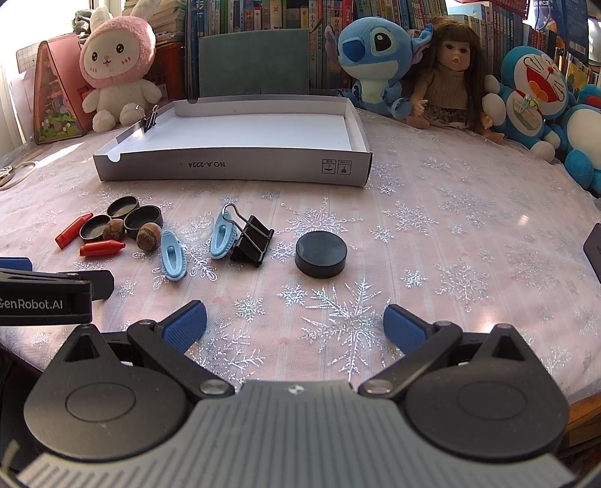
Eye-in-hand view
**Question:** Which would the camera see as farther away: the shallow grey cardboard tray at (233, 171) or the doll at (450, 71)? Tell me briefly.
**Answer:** The doll is the farther one.

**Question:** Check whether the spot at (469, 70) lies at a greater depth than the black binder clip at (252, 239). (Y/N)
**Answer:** Y

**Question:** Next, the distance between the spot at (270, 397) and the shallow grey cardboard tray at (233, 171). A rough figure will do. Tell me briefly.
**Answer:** roughly 0.23 m

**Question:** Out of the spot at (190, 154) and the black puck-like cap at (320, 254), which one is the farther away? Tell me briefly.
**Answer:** The spot at (190, 154), by depth.

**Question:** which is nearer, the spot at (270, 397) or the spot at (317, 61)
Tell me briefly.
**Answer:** The spot at (270, 397), I think.

